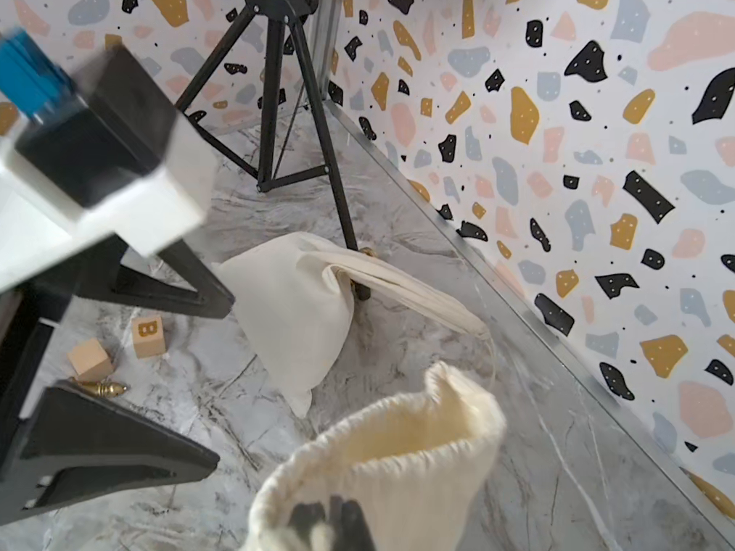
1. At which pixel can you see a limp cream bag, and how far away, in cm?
(299, 300), 46.3 cm
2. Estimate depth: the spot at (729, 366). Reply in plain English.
Along the camera's viewing axis, the spot at (729, 366) is 51.7 cm out.
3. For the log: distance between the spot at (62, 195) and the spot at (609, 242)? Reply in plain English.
The Euclidean distance from the spot at (62, 195) to the spot at (609, 242) measures 55.9 cm.
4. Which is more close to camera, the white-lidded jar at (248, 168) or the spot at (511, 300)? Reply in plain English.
I can't see the white-lidded jar here.
